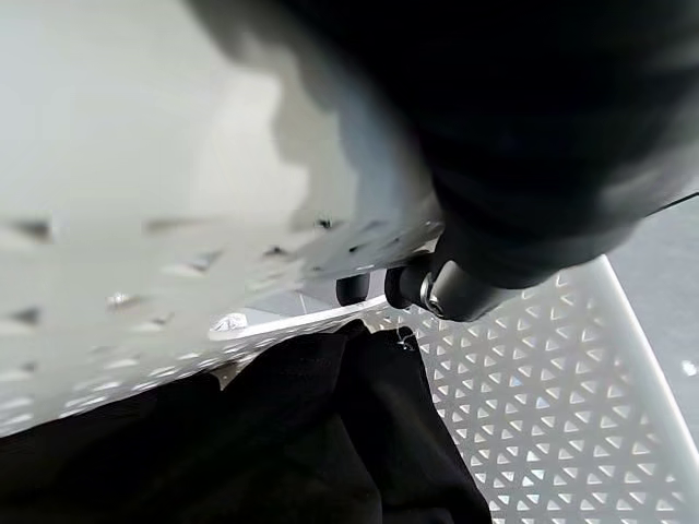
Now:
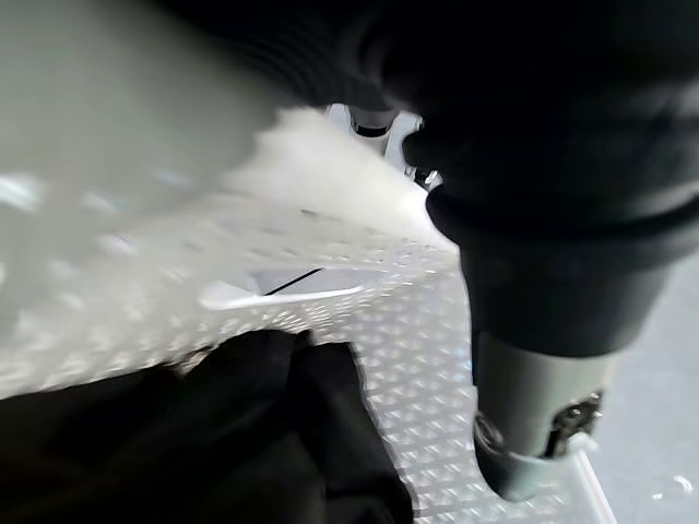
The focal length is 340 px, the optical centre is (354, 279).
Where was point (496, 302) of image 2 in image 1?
on the gripper
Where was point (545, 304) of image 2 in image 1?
on the gripper
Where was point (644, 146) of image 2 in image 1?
on the gripper
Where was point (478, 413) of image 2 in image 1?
on the gripper
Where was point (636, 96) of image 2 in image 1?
on the gripper
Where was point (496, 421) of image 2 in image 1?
on the gripper
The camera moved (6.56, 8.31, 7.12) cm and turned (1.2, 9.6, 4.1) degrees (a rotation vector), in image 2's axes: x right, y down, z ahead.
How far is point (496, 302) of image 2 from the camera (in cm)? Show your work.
Same point in image 1: it moves with the camera, so can't triangulate
Depth ≈ 6.7 cm
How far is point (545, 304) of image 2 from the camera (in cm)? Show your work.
Same point in image 1: it moves with the camera, so can't triangulate
Depth ≈ 6.0 cm
